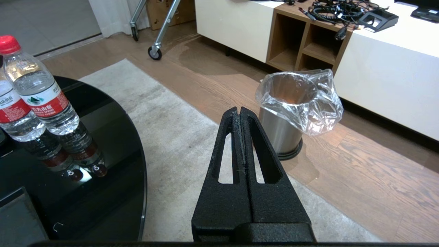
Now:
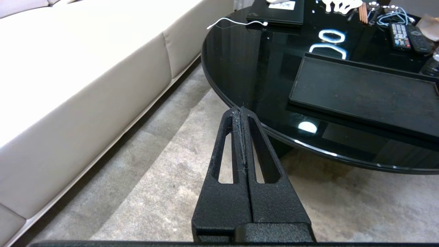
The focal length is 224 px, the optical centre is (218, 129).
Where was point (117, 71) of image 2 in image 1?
out of view
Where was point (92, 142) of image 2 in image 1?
out of view
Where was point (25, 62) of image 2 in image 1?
out of view
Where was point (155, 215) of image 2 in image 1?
out of view
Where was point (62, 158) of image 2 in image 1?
out of view
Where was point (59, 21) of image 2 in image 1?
out of view
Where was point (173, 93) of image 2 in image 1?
hidden
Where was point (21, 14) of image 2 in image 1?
out of view
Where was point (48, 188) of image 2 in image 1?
out of view
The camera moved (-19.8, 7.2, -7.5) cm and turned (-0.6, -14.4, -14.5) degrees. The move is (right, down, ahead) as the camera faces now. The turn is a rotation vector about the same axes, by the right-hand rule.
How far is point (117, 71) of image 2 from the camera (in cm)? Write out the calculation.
In image 1: out of view, so can't triangulate
Estimated depth ≈ 77.0 cm
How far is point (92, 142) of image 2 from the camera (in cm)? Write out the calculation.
In image 1: out of view, so can't triangulate
Estimated depth ≈ 76.2 cm
